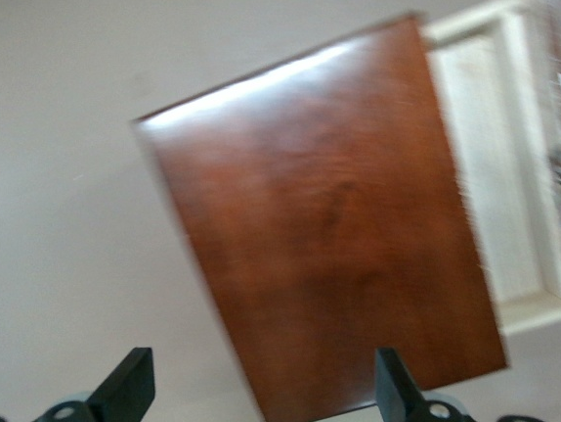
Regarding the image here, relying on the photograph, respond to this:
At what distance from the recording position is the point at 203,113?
330 millimetres

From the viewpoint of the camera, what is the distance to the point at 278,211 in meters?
0.34

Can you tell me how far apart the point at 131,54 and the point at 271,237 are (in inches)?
14.02

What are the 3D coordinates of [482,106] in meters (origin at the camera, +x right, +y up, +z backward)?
(0.215, 0.111, -0.404)

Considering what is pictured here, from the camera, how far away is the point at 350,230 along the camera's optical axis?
1.126 feet

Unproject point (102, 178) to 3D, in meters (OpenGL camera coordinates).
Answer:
(-0.265, 0.048, -0.561)

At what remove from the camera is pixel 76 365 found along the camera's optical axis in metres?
0.62

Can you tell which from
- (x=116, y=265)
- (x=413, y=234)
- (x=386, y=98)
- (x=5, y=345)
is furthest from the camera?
(x=5, y=345)

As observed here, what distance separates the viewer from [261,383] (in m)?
0.38

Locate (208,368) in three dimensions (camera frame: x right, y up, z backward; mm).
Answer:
(-118, -259, -613)

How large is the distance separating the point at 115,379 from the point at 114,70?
1.663 ft

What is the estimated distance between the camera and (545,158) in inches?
14.76

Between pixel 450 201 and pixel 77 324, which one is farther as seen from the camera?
pixel 77 324

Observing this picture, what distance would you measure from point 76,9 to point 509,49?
530 mm

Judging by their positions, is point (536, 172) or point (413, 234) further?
point (536, 172)

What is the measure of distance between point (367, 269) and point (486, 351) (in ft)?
0.47

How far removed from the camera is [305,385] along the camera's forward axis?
376 mm

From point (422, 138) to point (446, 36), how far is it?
0.12 meters

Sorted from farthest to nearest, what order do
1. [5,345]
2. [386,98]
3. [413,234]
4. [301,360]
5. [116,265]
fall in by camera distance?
[5,345]
[116,265]
[301,360]
[413,234]
[386,98]

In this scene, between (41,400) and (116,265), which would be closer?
(116,265)

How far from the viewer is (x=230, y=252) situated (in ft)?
1.15

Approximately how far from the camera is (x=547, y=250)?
0.41m

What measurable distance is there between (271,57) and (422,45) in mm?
253
